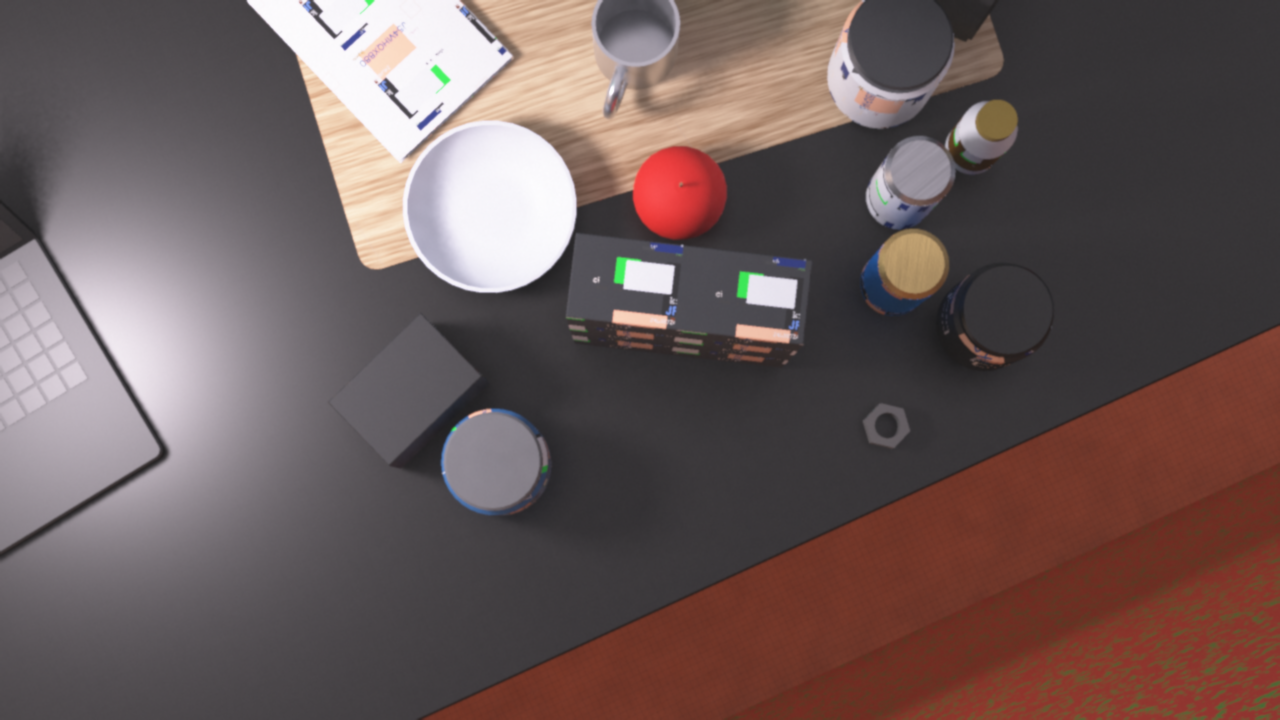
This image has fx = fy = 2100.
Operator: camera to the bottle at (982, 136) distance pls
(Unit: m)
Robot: 1.60 meters
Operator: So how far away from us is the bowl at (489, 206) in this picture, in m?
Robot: 1.70 meters
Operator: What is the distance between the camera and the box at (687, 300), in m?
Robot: 1.48 meters
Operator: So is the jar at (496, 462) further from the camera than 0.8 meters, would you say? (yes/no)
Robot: yes
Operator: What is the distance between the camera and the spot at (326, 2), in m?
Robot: 1.71 meters
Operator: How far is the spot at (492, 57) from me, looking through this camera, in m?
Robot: 1.70 meters
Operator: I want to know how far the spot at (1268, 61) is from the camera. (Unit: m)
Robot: 1.72 meters
